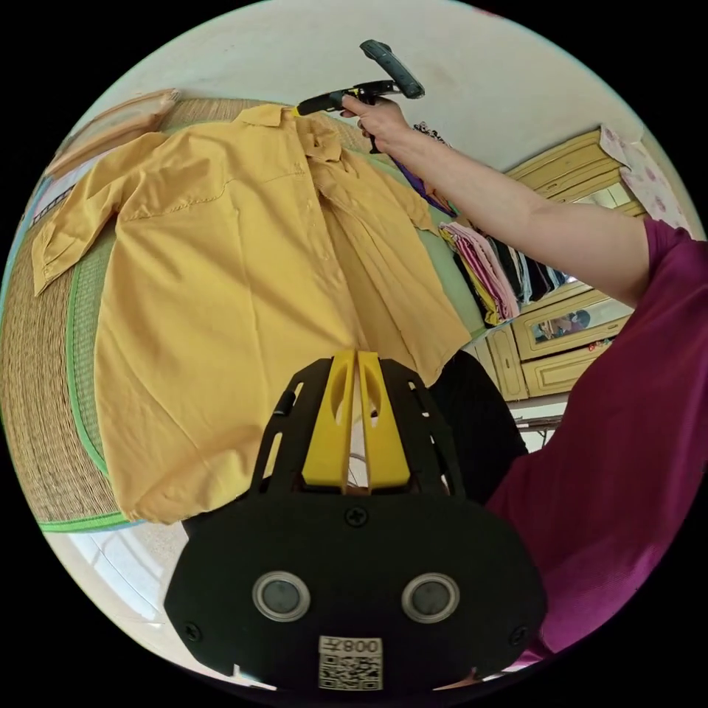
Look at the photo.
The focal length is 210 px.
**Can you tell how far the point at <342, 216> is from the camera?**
0.402 m or so.

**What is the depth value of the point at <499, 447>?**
Roughly 0.393 m from the viewpoint.

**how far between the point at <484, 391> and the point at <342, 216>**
I get 0.552 m.

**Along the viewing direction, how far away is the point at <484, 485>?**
It's about 0.351 m away.

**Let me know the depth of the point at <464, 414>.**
Looks like 0.460 m.

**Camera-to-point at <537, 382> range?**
I'd say 1.514 m.

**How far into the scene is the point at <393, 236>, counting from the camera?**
0.486 m from the camera.

